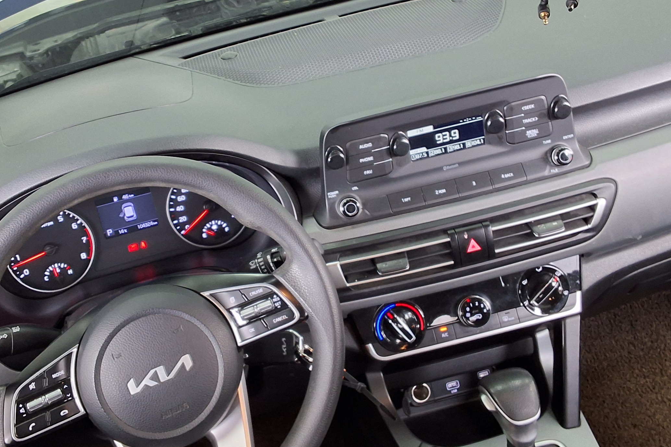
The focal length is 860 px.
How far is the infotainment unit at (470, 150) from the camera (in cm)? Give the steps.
Endpoints: (322, 181), (574, 121)
Physical size ≈ 28.7 cm
Size in the image = √((574 − 322)² + (181 − 121)²) = 259 px
Depth = focal length × physical size / size in the image = 860 × 28.7 / 259 = 95.3 cm
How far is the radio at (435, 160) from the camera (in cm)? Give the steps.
Endpoints: (315, 216), (588, 152)
Physical size ≈ 31.1 cm
Size in the image = √((588 − 315)² + (216 − 152)²) = 280 px
Depth = focal length × physical size / size in the image = 860 × 31.1 / 280 = 95.5 cm
